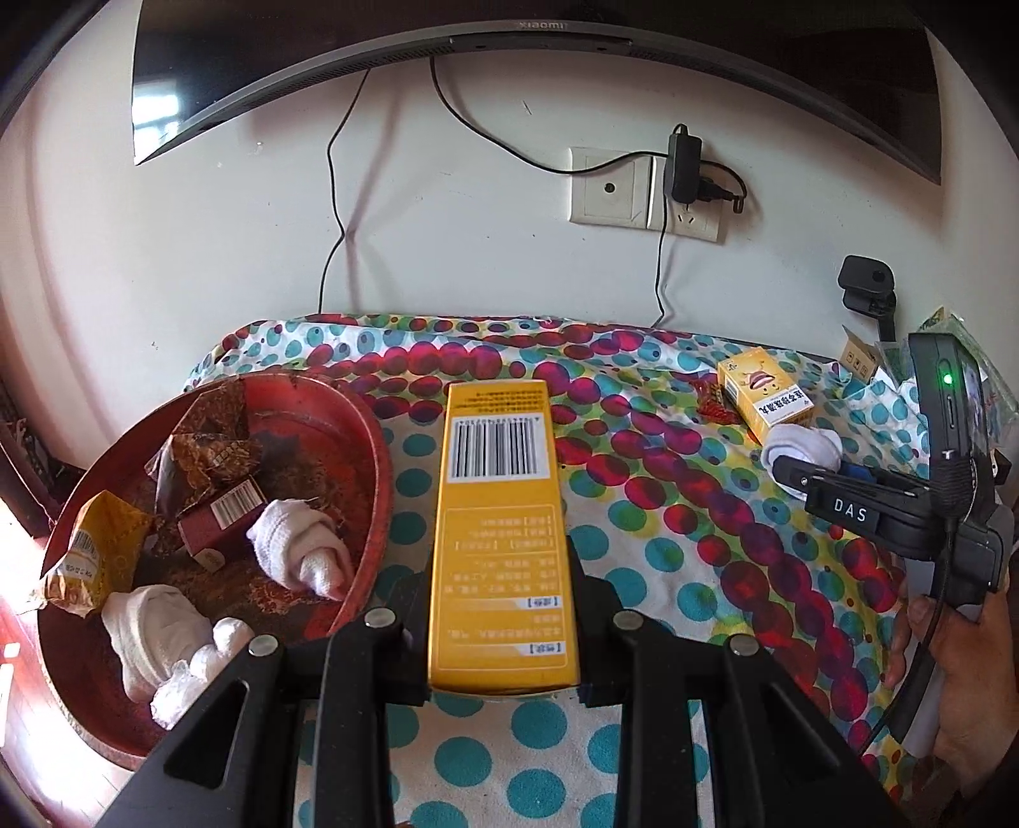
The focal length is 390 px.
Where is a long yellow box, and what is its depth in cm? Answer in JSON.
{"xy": [504, 630], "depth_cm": 6.9}
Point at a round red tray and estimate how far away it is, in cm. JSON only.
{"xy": [313, 418], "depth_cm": 29.9}
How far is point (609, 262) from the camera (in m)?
0.390
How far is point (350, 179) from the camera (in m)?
0.345
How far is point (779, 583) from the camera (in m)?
0.181
